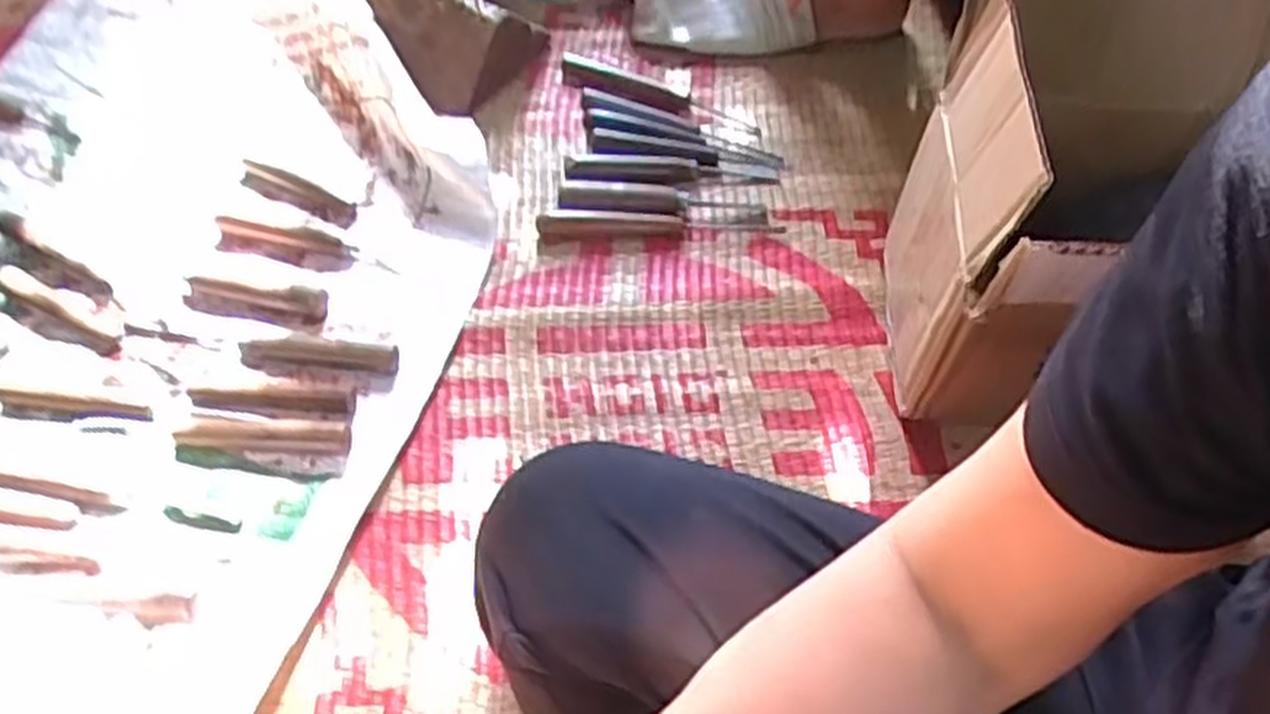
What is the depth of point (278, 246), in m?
0.666
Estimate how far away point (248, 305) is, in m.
0.638
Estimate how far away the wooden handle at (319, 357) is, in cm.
62.2
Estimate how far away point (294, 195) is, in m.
0.678
